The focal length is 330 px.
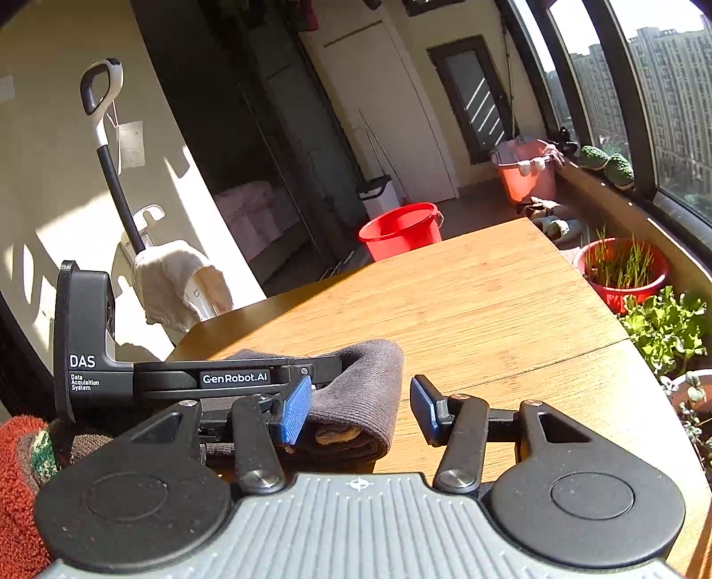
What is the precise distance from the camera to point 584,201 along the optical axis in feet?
4.45

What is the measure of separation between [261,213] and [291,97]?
0.83 metres

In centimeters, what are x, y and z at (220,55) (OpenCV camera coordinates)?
(-78.9, -139.1, 135.6)

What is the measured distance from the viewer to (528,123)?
6.283ft

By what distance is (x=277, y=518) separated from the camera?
0.05 meters

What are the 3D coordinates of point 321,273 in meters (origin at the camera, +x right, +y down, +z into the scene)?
(-0.236, -0.177, 1.959)

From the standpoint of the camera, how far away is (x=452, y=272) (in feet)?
1.20

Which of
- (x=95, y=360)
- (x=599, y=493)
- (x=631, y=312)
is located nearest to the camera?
(x=599, y=493)

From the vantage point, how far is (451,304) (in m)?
0.31

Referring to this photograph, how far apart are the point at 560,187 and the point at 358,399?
6.559 ft

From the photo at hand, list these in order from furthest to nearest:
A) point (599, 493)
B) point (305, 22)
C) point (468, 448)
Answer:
point (305, 22) > point (468, 448) > point (599, 493)

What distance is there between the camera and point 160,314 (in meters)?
0.58

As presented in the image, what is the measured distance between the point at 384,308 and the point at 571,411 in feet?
0.75

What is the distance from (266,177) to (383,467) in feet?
7.52

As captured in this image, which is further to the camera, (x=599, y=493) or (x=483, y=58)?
(x=483, y=58)

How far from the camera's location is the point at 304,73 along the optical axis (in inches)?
79.61

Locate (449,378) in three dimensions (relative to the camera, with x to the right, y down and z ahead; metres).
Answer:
(0.065, 0.055, 0.234)

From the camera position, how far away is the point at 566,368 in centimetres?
19.1

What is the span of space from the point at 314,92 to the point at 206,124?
3.147ft

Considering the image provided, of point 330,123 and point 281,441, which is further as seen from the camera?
point 330,123

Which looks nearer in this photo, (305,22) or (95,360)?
(95,360)

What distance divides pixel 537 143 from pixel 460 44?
917 mm

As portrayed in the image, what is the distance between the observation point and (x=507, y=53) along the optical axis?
5.462ft
